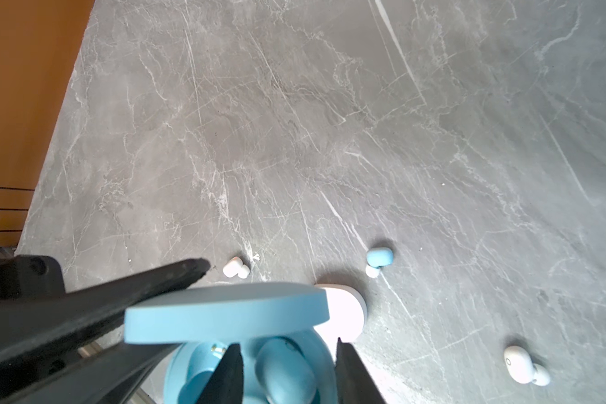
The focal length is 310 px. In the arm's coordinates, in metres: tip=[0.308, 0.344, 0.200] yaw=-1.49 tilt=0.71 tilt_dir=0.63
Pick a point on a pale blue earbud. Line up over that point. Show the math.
Pale blue earbud: at (286, 380)
Spot straight below the gripper: (297, 355)
Offset right in the picture ~ -0.001 m
Offset up in the picture ~ -0.006 m
Picture right, in the arm's axes = (cos(yaw), sin(yaw)) = (cos(-1.49), sin(-1.49)) = (0.081, -0.997)
Picture up, in the arm's axes = (-sin(yaw), cos(yaw)) = (0.997, 0.081)
Move = offset right * picture right + offset up * picture up = -0.001 * (0.081, -0.997) + (-0.006) * (0.997, 0.081) = (-0.006, 0.001) m
Target = tip + move = (0.308, 0.344) + (-0.006, 0.001) = (0.302, 0.345) m
Length of the move = sqrt((-0.006)**2 + 0.001**2) = 0.006 m
Lined up to begin with (within 0.02 m)? 0.006 < 0.02, so yes
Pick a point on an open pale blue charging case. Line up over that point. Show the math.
Open pale blue charging case: at (189, 387)
Spot straight below the gripper: (297, 355)
Offset right in the picture ~ -0.040 m
Offset up in the picture ~ -0.015 m
Picture right, in the arm's axes = (cos(yaw), sin(yaw)) = (cos(-1.49), sin(-1.49)) = (0.081, -0.997)
Picture up, in the arm's axes = (-sin(yaw), cos(yaw)) = (0.997, 0.081)
Move = offset right * picture right + offset up * picture up = -0.040 * (0.081, -0.997) + (-0.015) * (0.997, 0.081) = (-0.018, 0.039) m
Target = tip + move = (0.308, 0.344) + (-0.018, 0.039) = (0.290, 0.383) m
Length of the move = sqrt((-0.018)**2 + 0.039**2) = 0.043 m
Lined up to begin with (within 0.02 m)? 0.043 >= 0.02, so no
